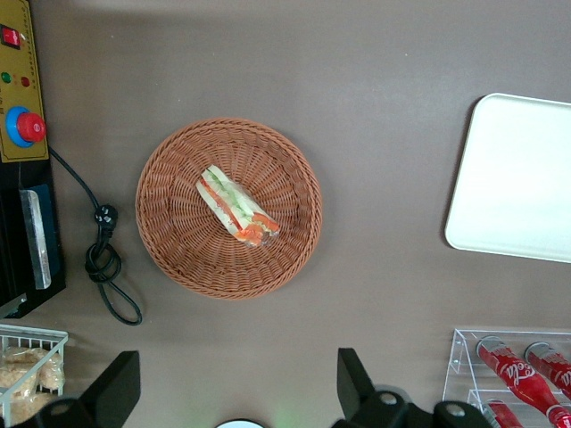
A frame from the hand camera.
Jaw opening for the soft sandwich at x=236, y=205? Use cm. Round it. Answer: about 6cm
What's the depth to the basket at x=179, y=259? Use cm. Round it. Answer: about 58cm
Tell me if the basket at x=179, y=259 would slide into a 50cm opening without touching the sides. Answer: yes
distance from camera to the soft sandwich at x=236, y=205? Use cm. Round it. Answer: about 50cm
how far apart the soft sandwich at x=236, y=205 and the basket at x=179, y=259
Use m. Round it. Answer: about 0.16m
